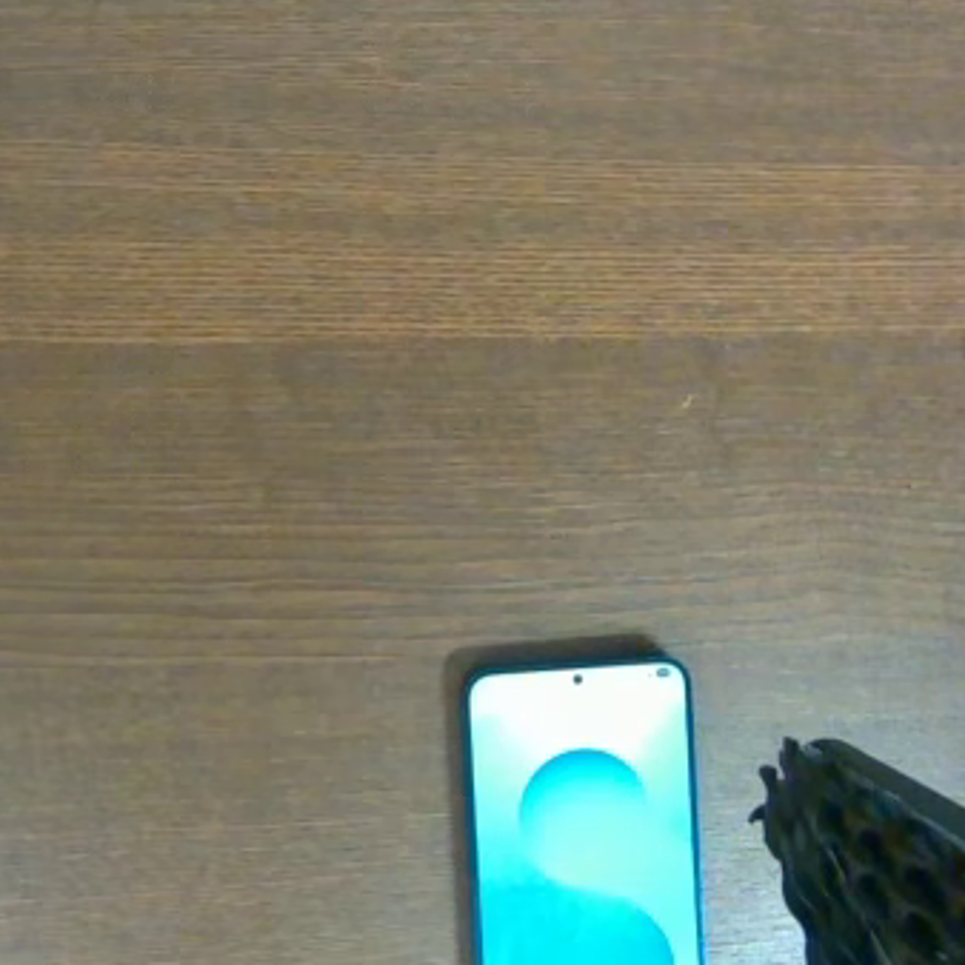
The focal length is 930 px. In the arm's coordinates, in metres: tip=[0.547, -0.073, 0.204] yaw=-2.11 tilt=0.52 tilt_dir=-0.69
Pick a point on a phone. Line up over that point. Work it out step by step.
Phone: pixel (575, 726)
Spot straight below the gripper: (305, 591)
Offset right in the picture ≈ 0.087 m
Offset up in the picture ≈ -0.042 m
Picture right, in the arm's axes = (cos(yaw), sin(yaw)) = (cos(-2.11), sin(-2.11)) = (-0.513, -0.858)
Picture up, in the arm's axes = (-sin(yaw), cos(yaw)) = (0.858, -0.513)
Move = offset right × picture right + offset up × picture up = 0.087 × (-0.513, -0.858) + (-0.042) × (0.858, -0.513) = (-0.081, -0.053) m
New position = tip + move = (0.547, -0.073) + (-0.081, -0.053) = (0.466, -0.126) m
Distance to move = √((-0.081)² + (-0.053)²) = 0.097 m
Already lined up (within 0.02 m)? 0.097 ≥ 0.02, so no
